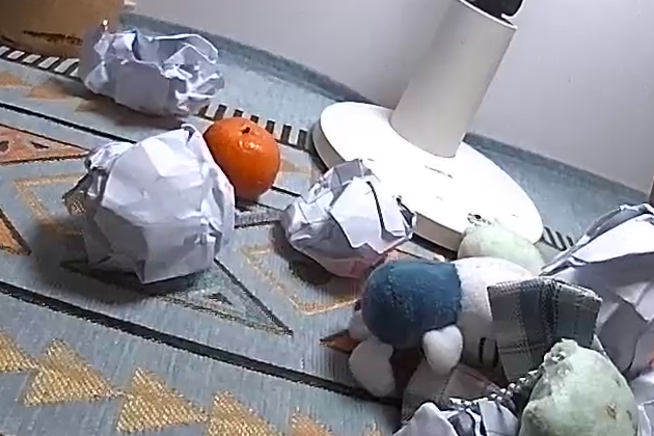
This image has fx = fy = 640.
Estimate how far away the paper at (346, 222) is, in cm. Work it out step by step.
Physical size: about 4.5 cm
Edge pixels: (307, 255), (388, 187)
Apparent size = sqrt((388 - 307)^2 + (255 - 187)^2) = 106 px
Distance from the camera = focal length * physical size / apparent size = 640 * 4.5 / 106 = 27.2 cm
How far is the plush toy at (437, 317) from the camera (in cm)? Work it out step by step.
Physical size: about 3.8 cm
Edge pixels: (436, 262), (440, 373)
Apparent size = sqrt((440 - 436)^2 + (373 - 262)^2) = 111 px
Distance from the camera = focal length * physical size / apparent size = 640 * 3.8 / 111 = 21.9 cm
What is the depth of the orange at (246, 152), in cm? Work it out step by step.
Physical size: about 3.8 cm
Edge pixels: (225, 118), (268, 188)
Apparent size = sqrt((268 - 225)^2 + (188 - 118)^2) = 82 px
Distance from the camera = focal length * physical size / apparent size = 640 * 3.8 / 82 = 29.7 cm
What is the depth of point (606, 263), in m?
0.190
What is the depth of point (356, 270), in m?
0.266
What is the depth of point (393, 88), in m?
0.451
